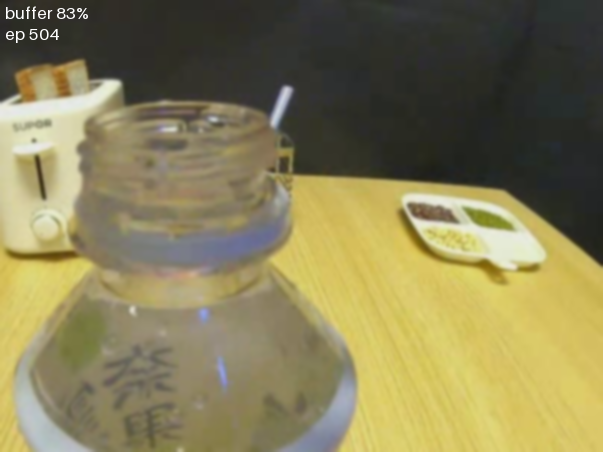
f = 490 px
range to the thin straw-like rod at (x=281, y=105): 549 millimeters
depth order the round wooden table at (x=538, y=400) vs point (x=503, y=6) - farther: point (x=503, y=6)
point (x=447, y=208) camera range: 576 millimeters
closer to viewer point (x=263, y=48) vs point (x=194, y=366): point (x=194, y=366)
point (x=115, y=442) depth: 70 millimeters
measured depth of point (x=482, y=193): 708 millimeters
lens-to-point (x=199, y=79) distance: 633 millimeters
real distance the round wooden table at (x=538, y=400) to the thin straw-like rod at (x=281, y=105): 427 millimeters
